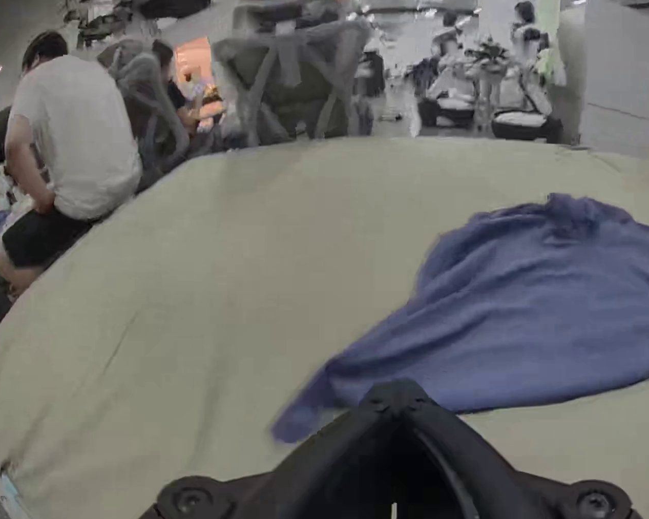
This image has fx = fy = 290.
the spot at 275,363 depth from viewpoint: 25.7 centimetres
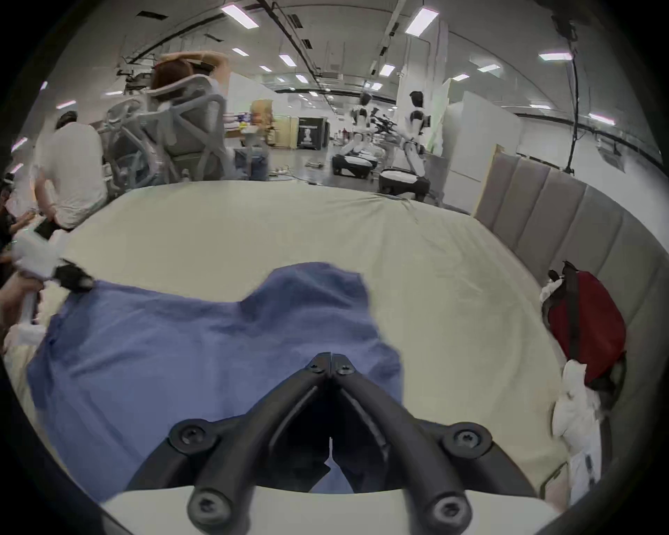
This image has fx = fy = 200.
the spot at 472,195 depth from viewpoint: 226.9 centimetres
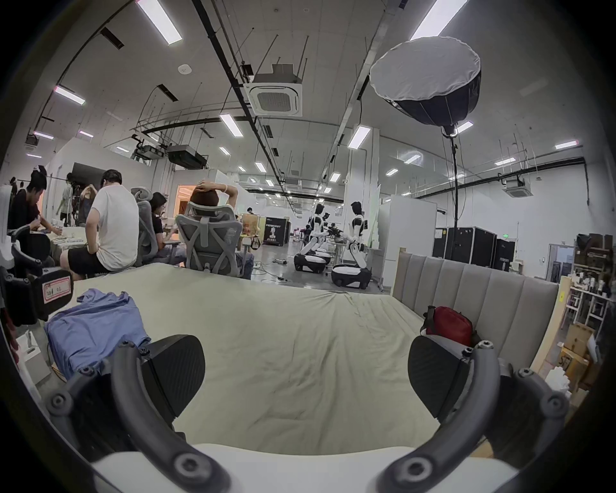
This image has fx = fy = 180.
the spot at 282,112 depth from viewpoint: 301.8 centimetres
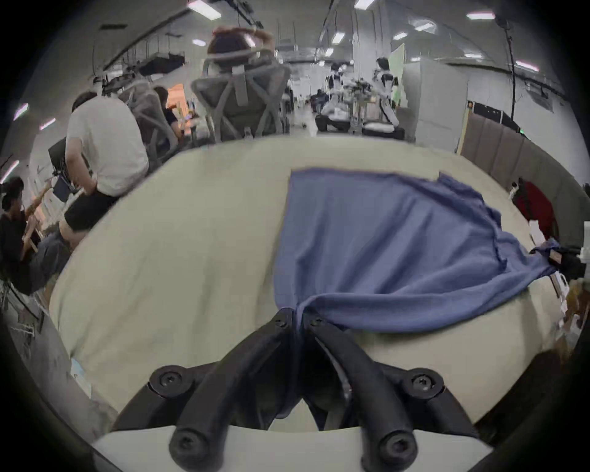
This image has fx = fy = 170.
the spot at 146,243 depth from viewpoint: 29.3 centimetres
